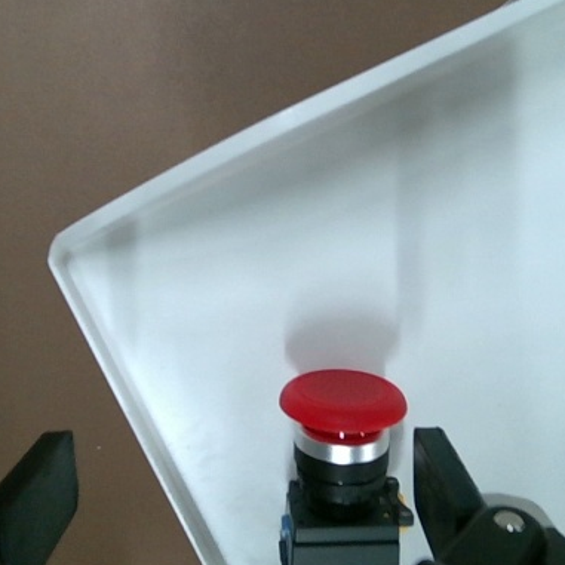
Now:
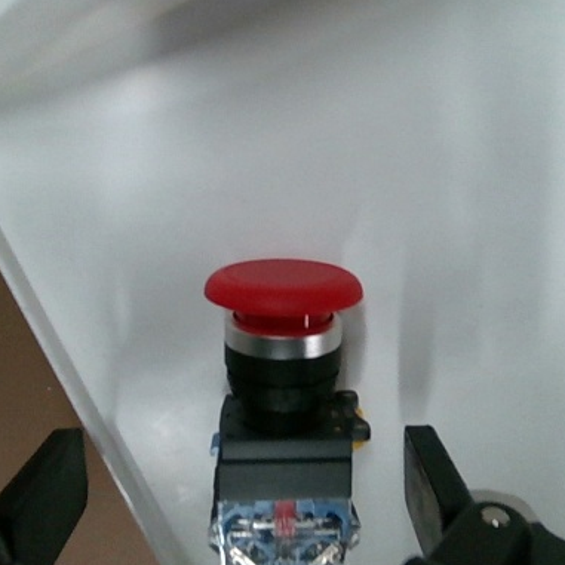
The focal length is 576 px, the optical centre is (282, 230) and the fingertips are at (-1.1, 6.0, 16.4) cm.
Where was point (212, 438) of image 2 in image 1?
[283, 520]
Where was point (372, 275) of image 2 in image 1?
[410, 381]
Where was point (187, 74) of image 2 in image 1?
[262, 220]
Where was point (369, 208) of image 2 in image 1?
[406, 326]
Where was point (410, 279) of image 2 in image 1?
[440, 384]
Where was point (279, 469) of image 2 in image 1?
[340, 550]
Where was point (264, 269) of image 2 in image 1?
[327, 387]
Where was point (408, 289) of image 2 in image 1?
[439, 391]
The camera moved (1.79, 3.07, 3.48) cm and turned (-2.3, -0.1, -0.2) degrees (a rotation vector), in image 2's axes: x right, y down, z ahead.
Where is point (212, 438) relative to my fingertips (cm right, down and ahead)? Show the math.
Same point in image 1: (283, 520)
Lens distortion: small
With the camera's turn undone = (283, 520) rotated by (2.3, 0.1, 0.2) degrees = (283, 492)
Disparity in x = 283 - 212 = 71 px
Pixels from centre = 283 - 282 = 1 px
Depth = (focal length × move right - pixels from centre × move ahead) / disparity = (576 × 1.79 - 1 × 3.48) / 71 = (1031.04 - 3.48) / 71 = 1027.56 / 71 = 14.5 cm
Right of the camera = (x - centre x) × depth / focal length = (212 - 282) × 14.5 / 576 = -1.8 cm
Down from the camera = (y - centre y) × depth / focal length = (438 - 230) × 14.5 / 576 = 5.2 cm
Offset = (right, down, depth) - fingertips = (-1.8, 5.2, 14.5) - (-1.1, 6.0, 16.4) = (-0.7, -0.8, -1.9) cm
Would closing now pinch that exact spot? yes
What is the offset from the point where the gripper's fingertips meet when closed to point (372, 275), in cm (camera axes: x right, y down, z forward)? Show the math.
Same point in image 1: (410, 381)
Lens distortion: small
With the camera's turn undone = (410, 381) rotated by (2.3, 0.1, 0.2) degrees = (409, 357)
Disparity in y = 357 - 275 = 82 px
Pixels from centre = 357 - 230 = 127 px
Depth = (focal length × move down - pixels from centre × move ahead) / disparity = (576 × 3.07 - 127 × 3.48) / 82 = (1768.32 - 441.96) / 82 = 1326.36 / 82 = 16.2 cm
Right of the camera = (x - centre x) × depth / focal length = (372 - 282) × 16.2 / 576 = 2.5 cm
Down from the camera = (y - centre y) × depth / focal length = (275 - 230) × 16.2 / 576 = 1.3 cm
Offset = (right, down, depth) - fingertips = (2.5, 1.3, 16.2) - (-1.1, 6.0, 16.4) = (3.6, -4.7, -0.2) cm
Would closing now pinch that exact spot? no
